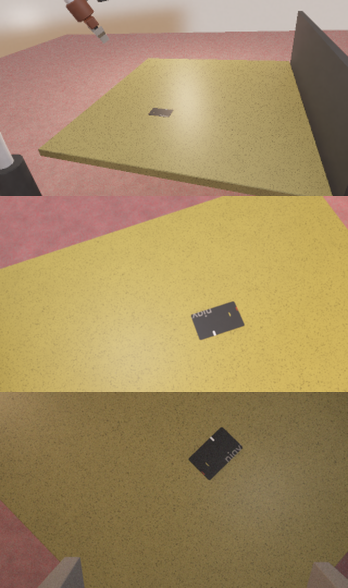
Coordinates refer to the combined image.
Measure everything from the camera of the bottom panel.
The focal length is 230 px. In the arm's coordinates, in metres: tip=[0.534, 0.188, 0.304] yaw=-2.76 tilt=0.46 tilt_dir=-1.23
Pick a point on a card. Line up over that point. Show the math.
Card: pixel (215, 453)
Spot straight below the gripper: (175, 532)
Error right in the image: about 0.067 m
Error up in the image: about 0.138 m
Image right, in the arm's axes = (cos(yaw), sin(yaw)) = (cos(-2.76), sin(-2.76)) = (-0.928, -0.372)
Image up, in the arm's axes = (-sin(yaw), cos(yaw)) = (0.372, -0.928)
Move = error right * image right + error up * image up = 0.067 * (-0.928, -0.372) + 0.138 * (0.372, -0.928) = (-0.011, -0.153) m
Target = tip + move = (0.534, 0.188) + (-0.011, -0.153) = (0.523, 0.035) m
Distance to move = sqrt((-0.011)^2 + (-0.153)^2) = 0.153 m
Lined up before the move (within 0.02 m)? 0.153 >= 0.02, so no
